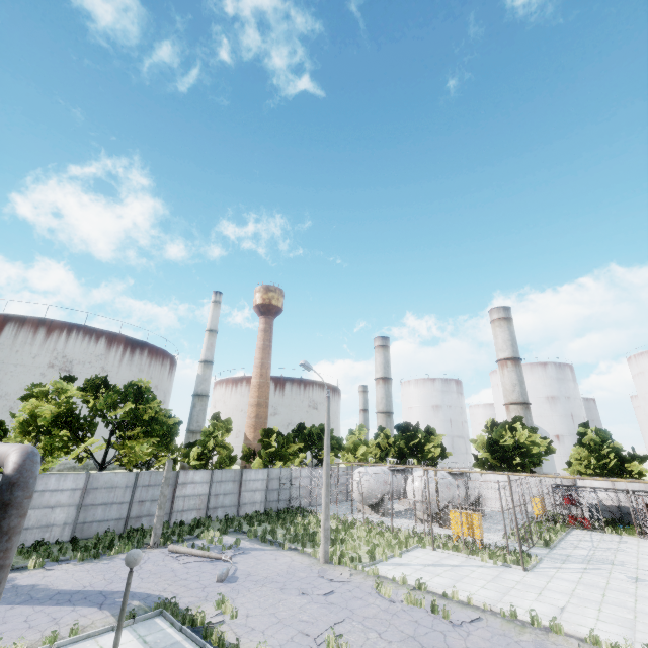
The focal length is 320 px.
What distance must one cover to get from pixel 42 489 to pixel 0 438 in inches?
169

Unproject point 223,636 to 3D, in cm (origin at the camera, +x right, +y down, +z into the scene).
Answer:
(-297, 921, 955)

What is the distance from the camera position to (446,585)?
1438 centimetres

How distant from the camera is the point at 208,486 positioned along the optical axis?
85.3 ft

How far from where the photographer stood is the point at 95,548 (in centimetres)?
1800

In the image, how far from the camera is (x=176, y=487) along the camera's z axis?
24.1 meters

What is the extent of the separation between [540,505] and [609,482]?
993cm

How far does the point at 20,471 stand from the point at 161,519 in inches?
606

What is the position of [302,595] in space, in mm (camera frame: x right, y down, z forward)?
(-872, 10888, 12977)

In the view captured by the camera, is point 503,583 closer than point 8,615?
No

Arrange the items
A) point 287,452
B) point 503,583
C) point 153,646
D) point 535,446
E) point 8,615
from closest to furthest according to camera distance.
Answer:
point 153,646 → point 8,615 → point 503,583 → point 287,452 → point 535,446

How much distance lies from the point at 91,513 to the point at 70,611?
10744mm

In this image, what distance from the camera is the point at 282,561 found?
1691 cm

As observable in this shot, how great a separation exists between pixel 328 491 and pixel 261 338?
197 ft

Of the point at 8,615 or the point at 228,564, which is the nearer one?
the point at 8,615

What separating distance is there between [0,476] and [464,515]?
2691cm

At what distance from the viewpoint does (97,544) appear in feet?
59.4

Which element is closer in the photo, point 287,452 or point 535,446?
point 287,452

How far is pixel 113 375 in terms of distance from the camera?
251ft

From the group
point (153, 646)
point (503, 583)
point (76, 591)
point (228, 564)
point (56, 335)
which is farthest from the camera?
point (56, 335)

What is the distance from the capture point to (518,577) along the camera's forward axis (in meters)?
15.6

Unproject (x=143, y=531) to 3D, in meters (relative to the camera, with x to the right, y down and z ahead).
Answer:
(-11.91, 13.64, 21.34)

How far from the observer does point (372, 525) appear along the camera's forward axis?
24.8 meters
